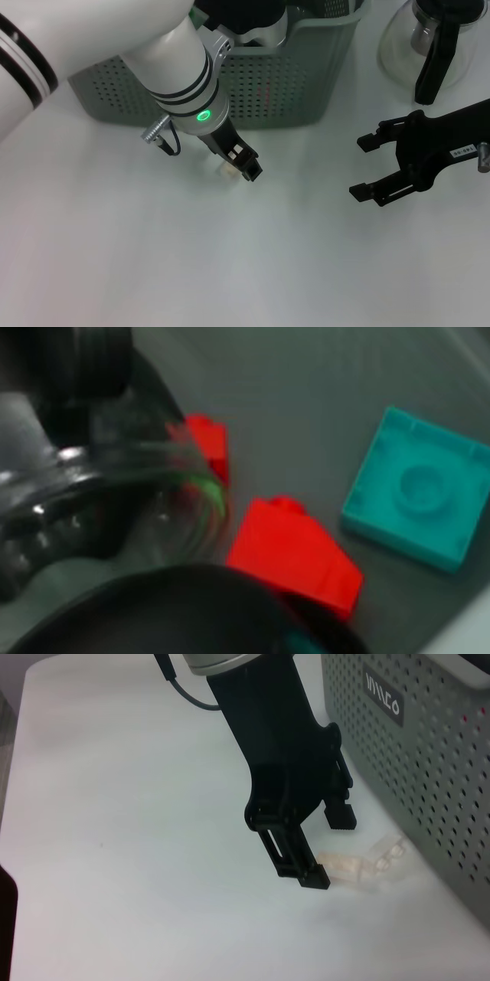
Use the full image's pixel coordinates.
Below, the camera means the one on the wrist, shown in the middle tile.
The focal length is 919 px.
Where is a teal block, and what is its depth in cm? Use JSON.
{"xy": [425, 491], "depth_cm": 23.2}
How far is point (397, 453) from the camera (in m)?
0.235
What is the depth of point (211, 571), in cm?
16.7
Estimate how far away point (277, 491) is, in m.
0.237
